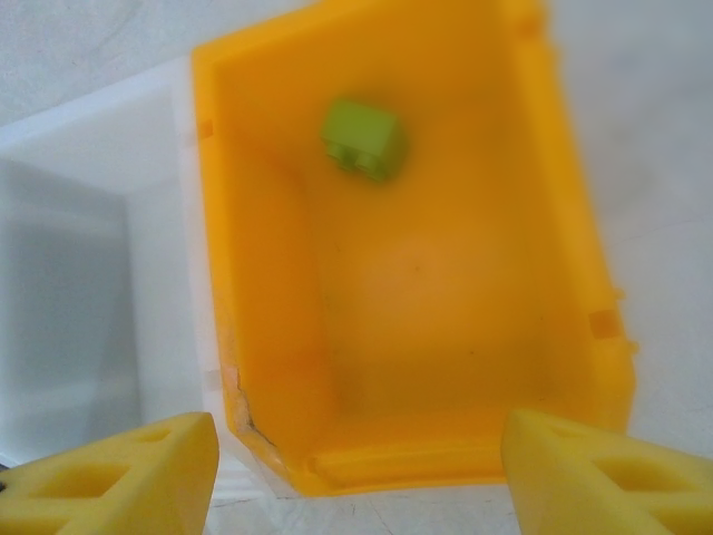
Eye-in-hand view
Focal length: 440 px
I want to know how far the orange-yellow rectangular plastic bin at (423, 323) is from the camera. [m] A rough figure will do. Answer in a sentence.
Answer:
From where the picture was taken, the orange-yellow rectangular plastic bin at (423, 323) is about 0.20 meters away.
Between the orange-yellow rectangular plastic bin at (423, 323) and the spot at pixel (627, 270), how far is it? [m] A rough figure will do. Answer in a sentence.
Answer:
Measured point to point, the spot at pixel (627, 270) and the orange-yellow rectangular plastic bin at (423, 323) are 0.09 meters apart.
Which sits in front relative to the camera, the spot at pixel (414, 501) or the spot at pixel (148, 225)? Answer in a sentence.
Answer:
Between the spot at pixel (414, 501) and the spot at pixel (148, 225), the one more in the foreground is the spot at pixel (414, 501).
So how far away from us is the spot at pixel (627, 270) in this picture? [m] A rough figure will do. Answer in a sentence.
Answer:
The estimated depth of the spot at pixel (627, 270) from the camera is 0.18 meters.
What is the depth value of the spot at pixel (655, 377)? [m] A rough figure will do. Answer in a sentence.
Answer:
From the viewpoint of this photo, the spot at pixel (655, 377) is 0.18 meters away.
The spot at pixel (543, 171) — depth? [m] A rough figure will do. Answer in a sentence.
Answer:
The estimated depth of the spot at pixel (543, 171) from the camera is 0.13 meters.
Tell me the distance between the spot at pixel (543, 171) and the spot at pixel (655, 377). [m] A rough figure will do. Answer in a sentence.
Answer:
The straight-line distance between the spot at pixel (543, 171) and the spot at pixel (655, 377) is 0.11 meters.
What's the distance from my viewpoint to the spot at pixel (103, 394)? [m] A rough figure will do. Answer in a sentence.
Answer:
The spot at pixel (103, 394) sits 0.22 meters from the camera.
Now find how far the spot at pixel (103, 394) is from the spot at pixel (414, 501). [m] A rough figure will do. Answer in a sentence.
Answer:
The distance separating the spot at pixel (414, 501) and the spot at pixel (103, 394) is roughly 0.17 meters.
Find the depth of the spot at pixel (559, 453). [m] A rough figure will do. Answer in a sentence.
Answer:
The spot at pixel (559, 453) appears at a camera distance of 0.07 meters.
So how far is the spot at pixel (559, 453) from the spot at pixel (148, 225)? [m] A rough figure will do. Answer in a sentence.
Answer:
The spot at pixel (148, 225) lies at a distance from the spot at pixel (559, 453) of about 0.25 meters.
